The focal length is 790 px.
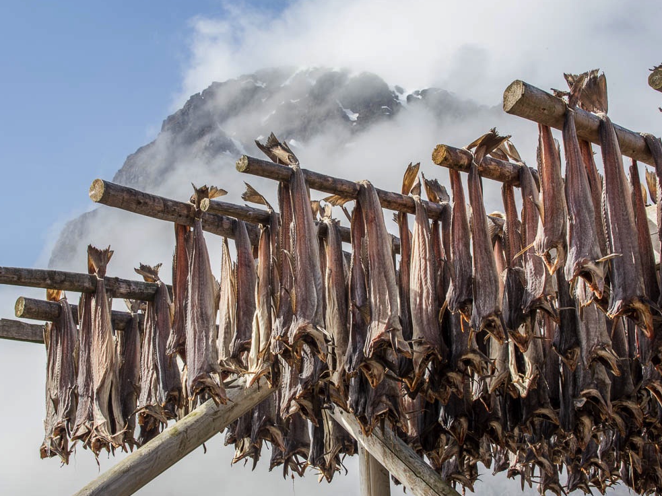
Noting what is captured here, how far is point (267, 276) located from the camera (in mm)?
4918

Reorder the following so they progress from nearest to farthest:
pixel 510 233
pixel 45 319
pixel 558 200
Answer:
pixel 558 200, pixel 510 233, pixel 45 319

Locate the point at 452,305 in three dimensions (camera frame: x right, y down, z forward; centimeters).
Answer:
(69, 33, 448)

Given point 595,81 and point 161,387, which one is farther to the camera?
point 161,387

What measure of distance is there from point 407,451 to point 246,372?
64.6 inches

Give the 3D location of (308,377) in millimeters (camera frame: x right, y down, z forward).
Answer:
(-132, 748, 4533)

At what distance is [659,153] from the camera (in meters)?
4.51

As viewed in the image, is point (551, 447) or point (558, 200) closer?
point (558, 200)

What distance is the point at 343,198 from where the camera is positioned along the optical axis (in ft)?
16.0

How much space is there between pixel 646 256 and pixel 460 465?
8.61 feet

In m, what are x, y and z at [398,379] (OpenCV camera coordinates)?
(0.39, 0.77, 4.62)

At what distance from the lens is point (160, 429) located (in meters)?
6.98

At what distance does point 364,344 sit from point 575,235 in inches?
51.8

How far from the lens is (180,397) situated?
5.52 m

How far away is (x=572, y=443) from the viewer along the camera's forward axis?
6.28 m

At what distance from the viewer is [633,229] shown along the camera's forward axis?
402 cm

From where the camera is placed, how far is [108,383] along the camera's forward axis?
579 cm

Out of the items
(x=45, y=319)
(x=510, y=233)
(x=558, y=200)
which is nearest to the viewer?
(x=558, y=200)

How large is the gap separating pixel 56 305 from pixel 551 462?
4.23 metres

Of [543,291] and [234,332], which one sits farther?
[234,332]

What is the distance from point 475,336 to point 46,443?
11.5 ft

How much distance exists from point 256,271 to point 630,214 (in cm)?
234

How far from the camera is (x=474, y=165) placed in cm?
447
